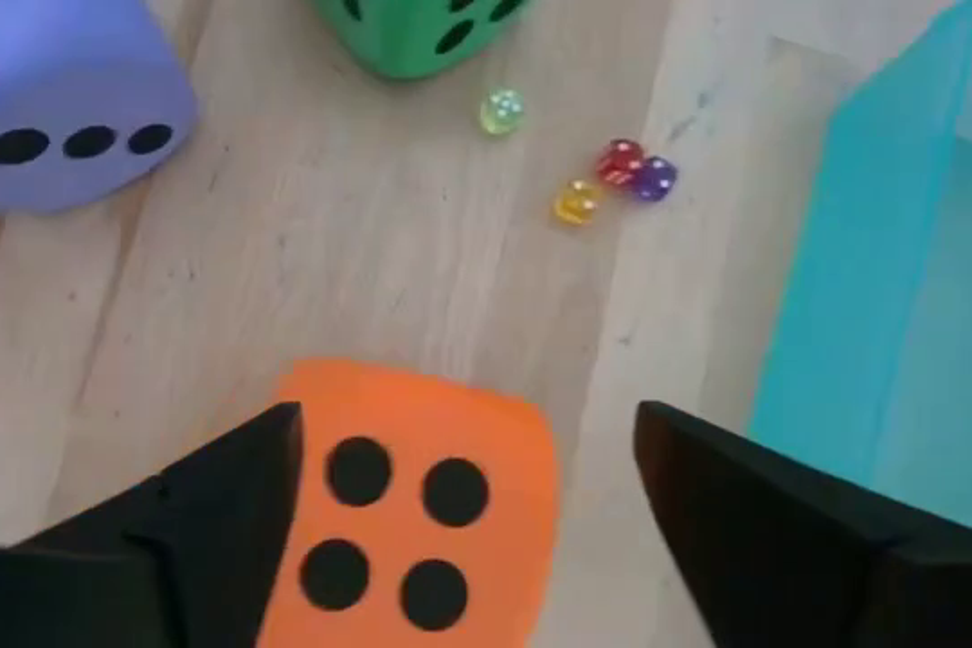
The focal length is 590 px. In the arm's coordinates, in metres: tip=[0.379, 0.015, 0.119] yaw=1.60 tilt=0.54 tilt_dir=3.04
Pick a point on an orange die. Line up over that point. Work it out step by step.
Orange die: at (450, 513)
Going straight down, the gripper lands at: (437, 426)
Offset right in the picture: about 0.004 m
Offset up in the picture: about -0.023 m
Picture right, in the arm's axes = (cos(yaw), sin(yaw)) = (cos(1.60), sin(1.60)) = (-0.029, 1.000)
Picture up, in the arm's axes = (-sin(yaw), cos(yaw)) = (-1.000, -0.029)
Move = offset right * picture right + offset up * picture up = 0.004 * (-0.029, 1.000) + (-0.023) * (-1.000, -0.029) = (0.023, 0.005) m
Target = tip + move = (0.379, 0.015) + (0.023, 0.005) = (0.402, 0.020) m
Distance to move = sqrt(0.023^2 + 0.005^2) = 0.024 m
Lined up to begin with (within 0.02 m)? 0.024 >= 0.02, so no
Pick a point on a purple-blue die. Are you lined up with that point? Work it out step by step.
Purple-blue die: at (654, 180)
Going straight down, the gripper lands at: (437, 426)
Offset right in the picture: about 0.097 m
Offset up in the picture: about 0.098 m
Picture right, in the arm's axes = (cos(yaw), sin(yaw)) = (cos(1.60), sin(1.60)) = (-0.029, 1.000)
Picture up, in the arm's axes = (-sin(yaw), cos(yaw)) = (-1.000, -0.029)
Move = offset right * picture right + offset up * picture up = 0.097 * (-0.029, 1.000) + 0.098 * (-1.000, -0.029) = (-0.101, 0.094) m
Target = tip + move = (0.379, 0.015) + (-0.101, 0.094) = (0.278, 0.109) m
Distance to move = sqrt((-0.101)^2 + 0.094^2) = 0.138 m
Lined up (within 0.02 m)? 0.138 >= 0.02, so no
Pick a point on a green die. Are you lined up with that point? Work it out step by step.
Green die: at (411, 36)
Going straight down, the gripper lands at: (437, 426)
Offset right in the picture: about -0.005 m
Offset up in the picture: about 0.132 m
Picture right, in the arm's axes = (cos(yaw), sin(yaw)) = (cos(1.60), sin(1.60)) = (-0.029, 1.000)
Picture up, in the arm's axes = (-sin(yaw), cos(yaw)) = (-1.000, -0.029)
Move = offset right * picture right + offset up * picture up = -0.005 * (-0.029, 1.000) + 0.132 * (-1.000, -0.029) = (-0.132, -0.009) m
Target = tip + move = (0.379, 0.015) + (-0.132, -0.009) = (0.247, 0.006) m
Distance to move = sqrt((-0.132)^2 + (-0.009)^2) = 0.132 m
Lined up (within 0.02 m)? 0.132 >= 0.02, so no
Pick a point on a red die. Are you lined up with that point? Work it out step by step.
Red die: at (621, 159)
Going straight down, the gripper lands at: (437, 426)
Offset right in the picture: about 0.083 m
Offset up in the picture: about 0.107 m
Picture right, in the arm's axes = (cos(yaw), sin(yaw)) = (cos(1.60), sin(1.60)) = (-0.029, 1.000)
Picture up, in the arm's axes = (-sin(yaw), cos(yaw)) = (-1.000, -0.029)
Move = offset right * picture right + offset up * picture up = 0.083 * (-0.029, 1.000) + 0.107 * (-1.000, -0.029) = (-0.109, 0.080) m
Target = tip + move = (0.379, 0.015) + (-0.109, 0.080) = (0.270, 0.095) m
Distance to move = sqrt((-0.109)^2 + 0.080^2) = 0.135 m
Lined up (within 0.02 m)? 0.135 >= 0.02, so no
